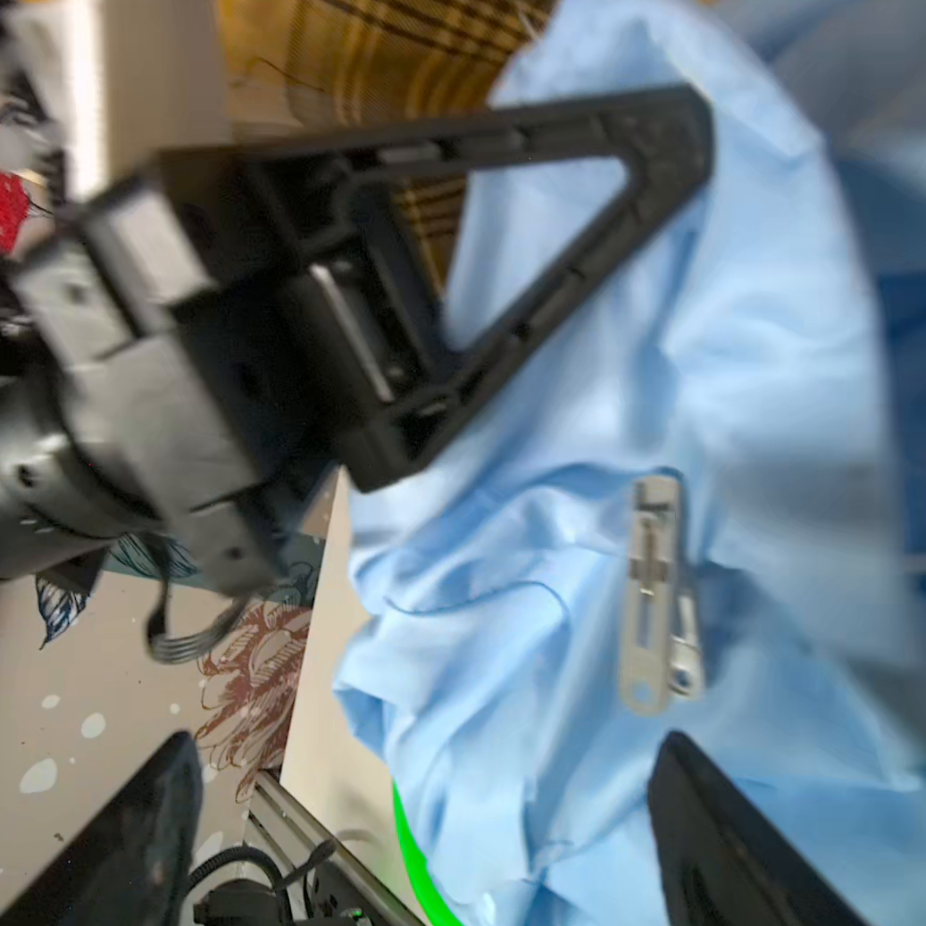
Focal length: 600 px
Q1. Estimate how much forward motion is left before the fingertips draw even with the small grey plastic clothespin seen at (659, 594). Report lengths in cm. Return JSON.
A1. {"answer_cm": 4.4}

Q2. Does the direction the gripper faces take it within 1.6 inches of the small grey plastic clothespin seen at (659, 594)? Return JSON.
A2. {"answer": false}

